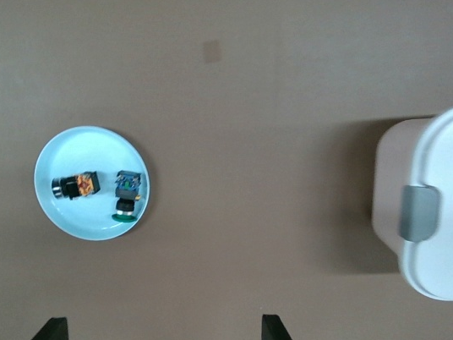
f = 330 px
Operator: Check which of the orange switch and the white lidded box is farther from the camera.
Robot: The orange switch.
Operator: Determine whether the light blue plate is narrower than 17 inches.
Robot: Yes.
Operator: Could you estimate how far the light blue plate is from the camera, in inches?
Robot: Roughly 20.3 inches.
